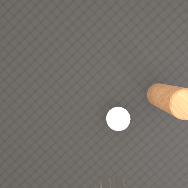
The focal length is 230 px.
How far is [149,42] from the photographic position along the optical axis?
0.275m

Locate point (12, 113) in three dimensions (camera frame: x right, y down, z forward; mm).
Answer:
(-100, 24, 283)

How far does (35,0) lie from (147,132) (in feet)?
0.684

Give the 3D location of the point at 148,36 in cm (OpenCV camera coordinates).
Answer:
(6.5, -6.9, 27.4)

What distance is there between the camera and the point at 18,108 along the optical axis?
0.926ft

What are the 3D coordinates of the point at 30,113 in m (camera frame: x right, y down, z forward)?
(-0.078, 0.024, 0.283)

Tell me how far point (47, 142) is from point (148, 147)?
0.127 metres

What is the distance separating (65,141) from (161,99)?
0.132m

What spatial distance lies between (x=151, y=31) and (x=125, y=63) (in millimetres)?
49

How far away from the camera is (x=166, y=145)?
287 mm

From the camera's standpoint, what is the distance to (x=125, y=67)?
0.277 meters

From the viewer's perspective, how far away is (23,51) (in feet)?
0.904

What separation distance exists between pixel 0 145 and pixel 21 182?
5.4 centimetres

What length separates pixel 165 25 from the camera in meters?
0.273

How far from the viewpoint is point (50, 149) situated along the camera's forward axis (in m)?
0.287

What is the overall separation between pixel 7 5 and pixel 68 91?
0.404ft

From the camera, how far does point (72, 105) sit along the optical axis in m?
0.282

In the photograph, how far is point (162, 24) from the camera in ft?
0.894
